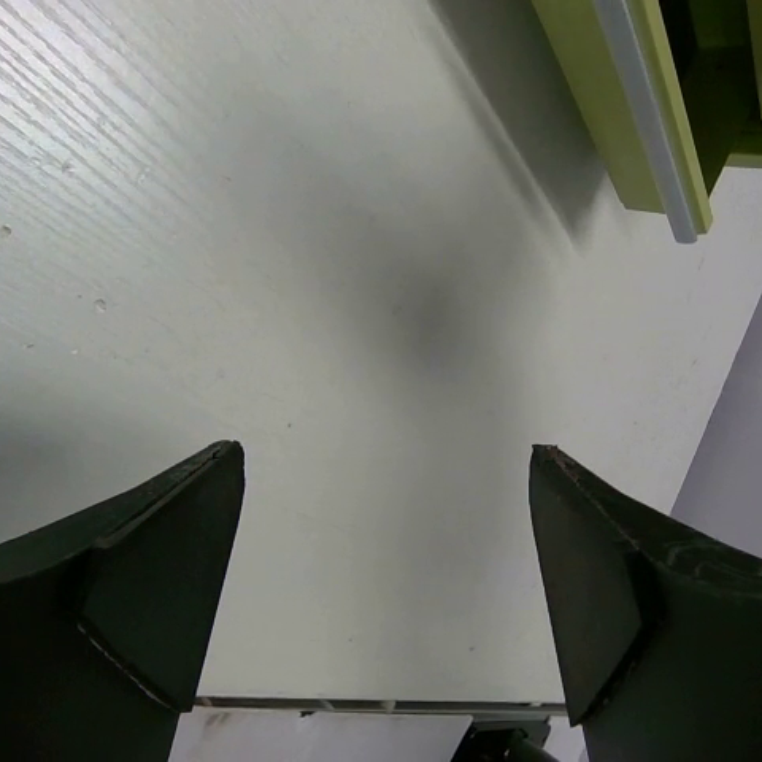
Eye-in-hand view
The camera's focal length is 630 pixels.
Quick one: fingertip distance to the drawer at (659, 72)? Give it in cm. Tell me briefly.
Answer:
Looks like 23.4 centimetres.
